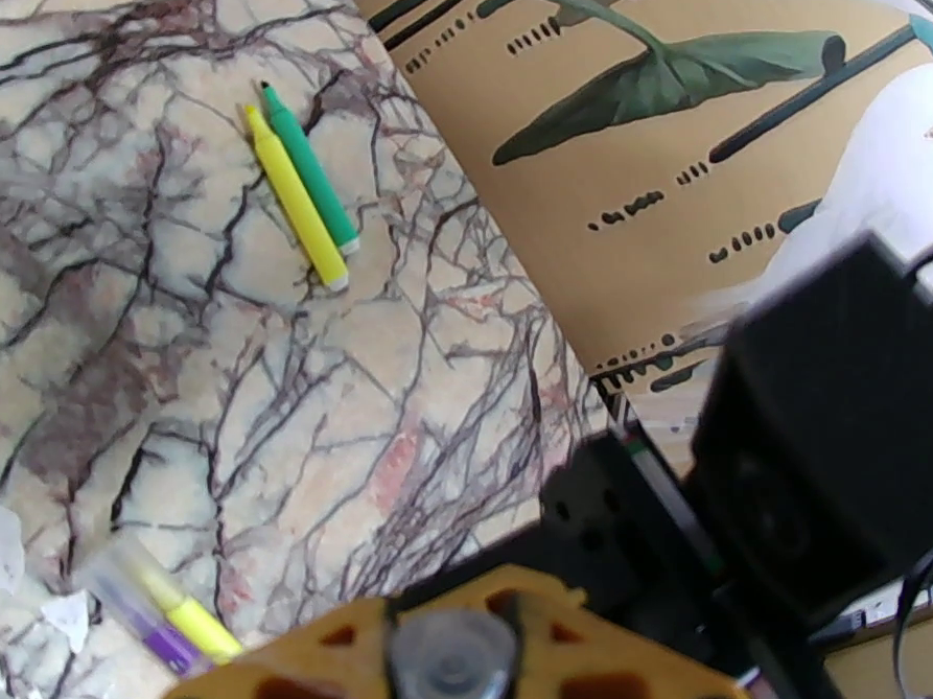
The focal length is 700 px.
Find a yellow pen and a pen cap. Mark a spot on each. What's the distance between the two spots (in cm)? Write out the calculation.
Yellow pen: pixel (275, 161), depth ≈ 39.5 cm
Pen cap: pixel (451, 662), depth ≈ 7.1 cm
Difference in the image plane ≈ 15.2 cm
Depth difference = 39.5 − 7.1 = 32.4 cm
Distance = √(difference in the image plane² + depth difference²) = √(15.2² + 32.4²) = 35.8 cm
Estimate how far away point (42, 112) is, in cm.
27.8
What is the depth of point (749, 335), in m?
0.08
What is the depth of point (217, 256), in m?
0.34
